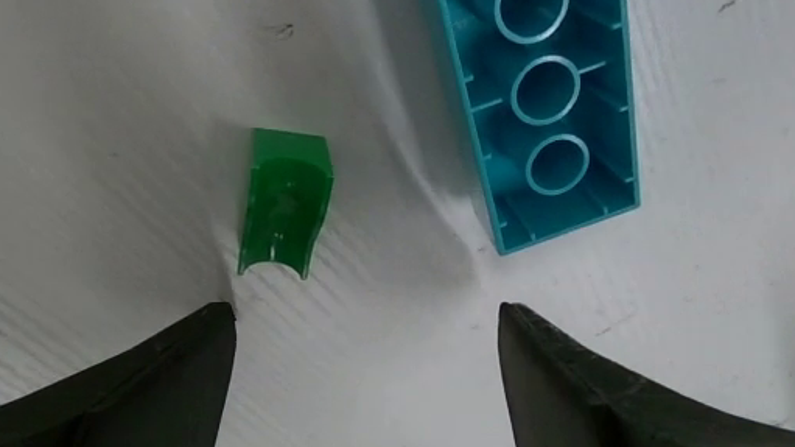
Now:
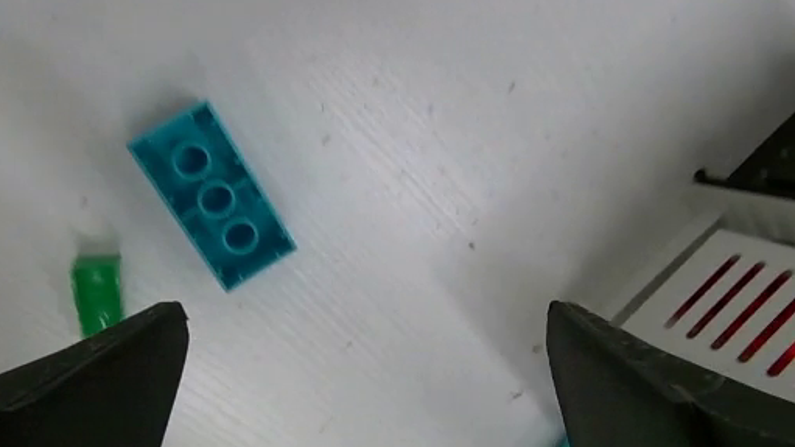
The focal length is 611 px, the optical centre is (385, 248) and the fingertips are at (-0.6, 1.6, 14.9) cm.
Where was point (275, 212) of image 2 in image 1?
[635, 137]
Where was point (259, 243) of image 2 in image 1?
[581, 183]
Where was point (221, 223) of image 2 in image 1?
[536, 133]
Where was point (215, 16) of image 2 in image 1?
out of view
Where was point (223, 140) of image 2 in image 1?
out of view
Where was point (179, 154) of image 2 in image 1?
out of view
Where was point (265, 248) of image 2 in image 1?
[590, 196]
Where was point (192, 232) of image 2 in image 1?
[481, 136]
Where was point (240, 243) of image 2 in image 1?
[551, 175]
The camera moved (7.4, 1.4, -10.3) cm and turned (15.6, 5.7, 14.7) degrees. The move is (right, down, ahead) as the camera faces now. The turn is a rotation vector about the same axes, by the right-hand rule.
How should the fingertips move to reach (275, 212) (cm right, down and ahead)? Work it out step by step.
Match in image 1: (635, 137)
Lens distortion: small
Without the rotation = (635, 137) rotated by (-15.6, -5.7, -14.7) degrees = (549, 255)
Parallax in x = 549 - 275 = 274 px
Pixels from centre = 549 - 385 = 164 px
Depth = (focal length × move right - pixels from centre × move ahead) / parallax = (611 × 7.4 - 164 × (-10.3)) / 274 = (4521.4 - (-1689.2)) / 274 = 6210.6 / 274 = 22.7 cm
Right of the camera = (x - centre x) × depth / focal length = (275 - 385) × 22.7 / 611 = -4.1 cm
Down from the camera = (y - centre y) × depth / focal length = (212 - 248) × 22.7 / 611 = -1.3 cm
From the fingertips = (right, down, depth) - fingertips = (-4.1, -1.3, 22.7) - (-0.6, 1.6, 14.9) = (-3.5, -2.9, 7.8) cm
If I closed now, would that point be between the fingertips? no
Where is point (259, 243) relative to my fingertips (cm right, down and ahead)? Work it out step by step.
Match in image 1: (581, 183)
Lens distortion: small
Without the rotation = (581, 183) rotated by (-15.6, -5.7, -14.7) degrees = (515, 309)
Parallax in x = 515 - 259 = 256 px
Pixels from centre = 515 - 385 = 130 px
Depth = (focal length × move right - pixels from centre × move ahead) / parallax = (611 × 7.4 - 130 × (-10.3)) / 256 = (4521.4 - (-1339)) / 256 = 5860.4 / 256 = 22.9 cm
Right of the camera = (x - centre x) × depth / focal length = (259 - 385) × 22.9 / 611 = -4.7 cm
Down from the camera = (y - centre y) × depth / focal length = (243 - 248) × 22.9 / 611 = -0.2 cm
From the fingertips = (right, down, depth) - fingertips = (-4.7, -0.2, 22.9) - (-0.6, 1.6, 14.9) = (-4.1, -1.8, 8.0) cm
If I closed now, would that point be between the fingertips? no
